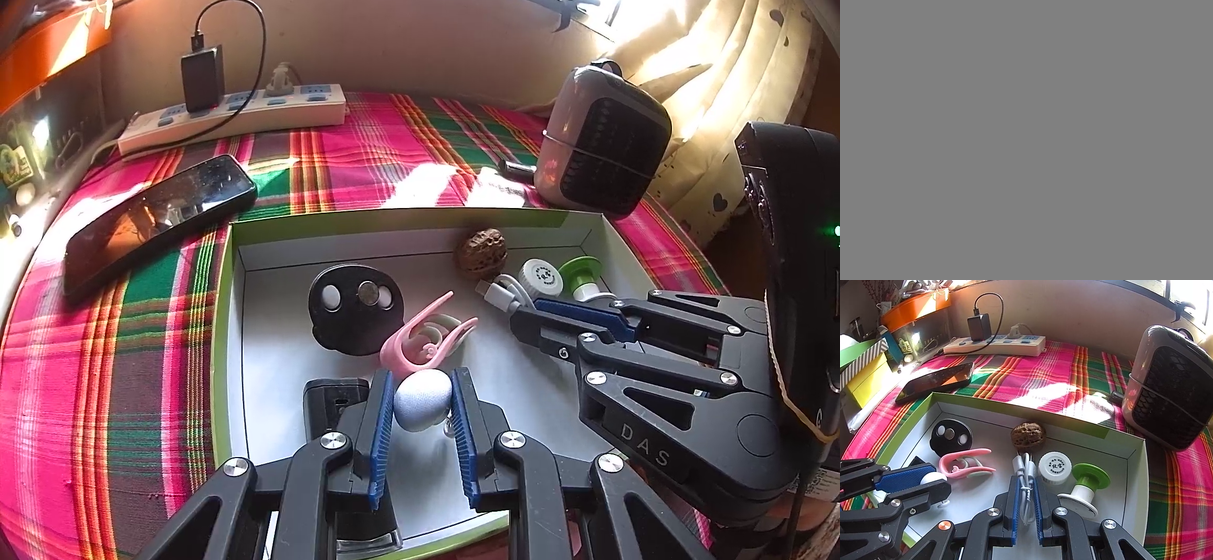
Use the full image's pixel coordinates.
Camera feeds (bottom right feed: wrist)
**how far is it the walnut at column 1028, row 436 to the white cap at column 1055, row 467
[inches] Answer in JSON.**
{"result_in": 1.3}

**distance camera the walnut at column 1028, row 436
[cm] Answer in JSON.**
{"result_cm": 13.3}

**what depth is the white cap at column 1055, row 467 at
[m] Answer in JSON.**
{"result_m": 0.123}

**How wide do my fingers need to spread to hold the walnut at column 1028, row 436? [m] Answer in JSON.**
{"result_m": 0.031}

